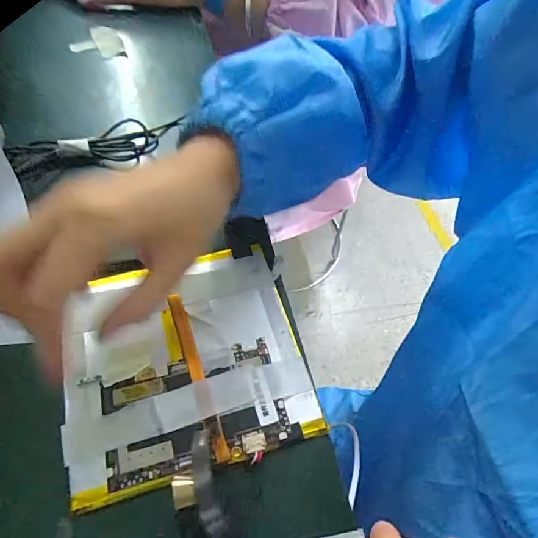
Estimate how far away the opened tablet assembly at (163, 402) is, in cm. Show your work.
Edges: (61, 439), (306, 364)
Physical size ≈ 14.4 cm
Apparent size = √((306 − 61)² + (439 − 364)²) = 256 px
Focal length ≈ 410 px
Depth = focal length × physical size / apparent size = 410 × 14.4 / 256 = 23.1 cm
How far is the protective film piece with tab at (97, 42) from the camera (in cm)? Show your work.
Edges: (68, 45), (127, 55)
Physical size ≈ 5.8 cm
Apparent size = √((127 − 68)² + (55 − 45)²) = 60 px
Depth = focal length × physical size / apparent size = 410 × 5.8 / 60 = 39.6 cm
